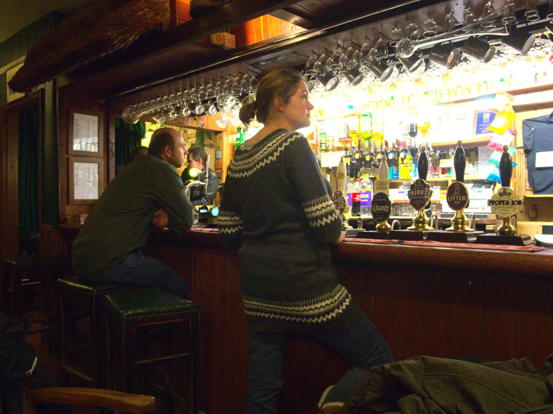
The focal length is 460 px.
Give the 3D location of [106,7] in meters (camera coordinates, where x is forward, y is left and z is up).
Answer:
(3.31, 1.21, 1.42)

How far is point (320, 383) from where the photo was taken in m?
2.00

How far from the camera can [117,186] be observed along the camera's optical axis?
8.62 feet

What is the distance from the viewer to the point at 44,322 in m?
3.54

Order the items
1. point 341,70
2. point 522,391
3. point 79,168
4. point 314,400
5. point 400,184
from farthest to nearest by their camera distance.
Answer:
point 400,184, point 79,168, point 341,70, point 314,400, point 522,391

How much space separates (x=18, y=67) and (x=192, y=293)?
154 inches

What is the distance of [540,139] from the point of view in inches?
180

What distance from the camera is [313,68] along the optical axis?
2864 mm

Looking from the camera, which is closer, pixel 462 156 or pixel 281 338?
pixel 281 338

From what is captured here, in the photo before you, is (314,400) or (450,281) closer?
(450,281)

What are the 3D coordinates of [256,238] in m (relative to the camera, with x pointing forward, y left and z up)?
(1.64, 0.07, -0.11)

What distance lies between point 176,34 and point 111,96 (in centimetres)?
183

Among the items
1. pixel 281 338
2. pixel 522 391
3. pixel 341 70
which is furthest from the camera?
pixel 341 70

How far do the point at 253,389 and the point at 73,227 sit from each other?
269cm

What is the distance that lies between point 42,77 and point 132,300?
9.17ft

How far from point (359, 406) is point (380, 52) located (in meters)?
2.12

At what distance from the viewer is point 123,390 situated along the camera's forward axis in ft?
6.81

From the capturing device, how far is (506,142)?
4198 mm

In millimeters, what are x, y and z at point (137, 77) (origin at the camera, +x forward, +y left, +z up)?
(3823, 1136, 1060)

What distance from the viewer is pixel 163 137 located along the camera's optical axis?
9.69 feet

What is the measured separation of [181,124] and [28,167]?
196 centimetres

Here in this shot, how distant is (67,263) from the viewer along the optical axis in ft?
11.8

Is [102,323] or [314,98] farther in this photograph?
[314,98]
